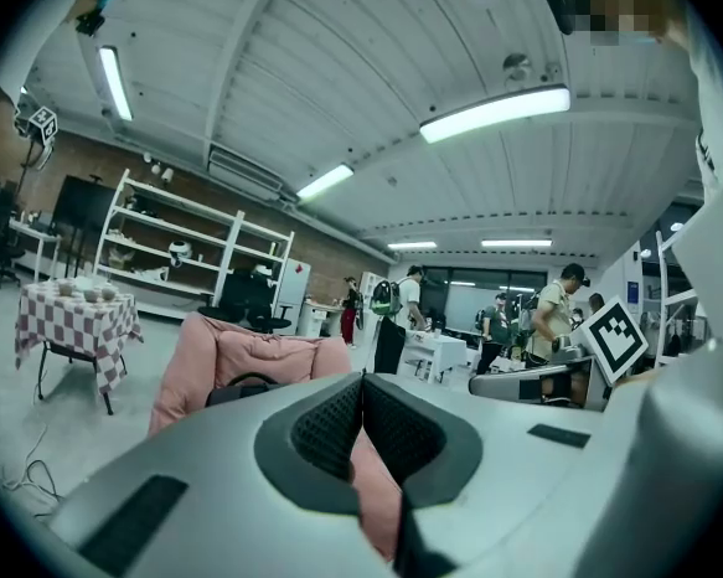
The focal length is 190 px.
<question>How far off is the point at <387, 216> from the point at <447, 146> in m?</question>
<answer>Estimated: 2.15 m.</answer>
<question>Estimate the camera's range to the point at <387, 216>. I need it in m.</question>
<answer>Somewhere near 3.78 m.</answer>
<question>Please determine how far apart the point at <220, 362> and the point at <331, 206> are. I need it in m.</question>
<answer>Around 3.96 m.</answer>
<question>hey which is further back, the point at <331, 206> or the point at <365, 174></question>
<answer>The point at <331, 206> sits farther back.</answer>
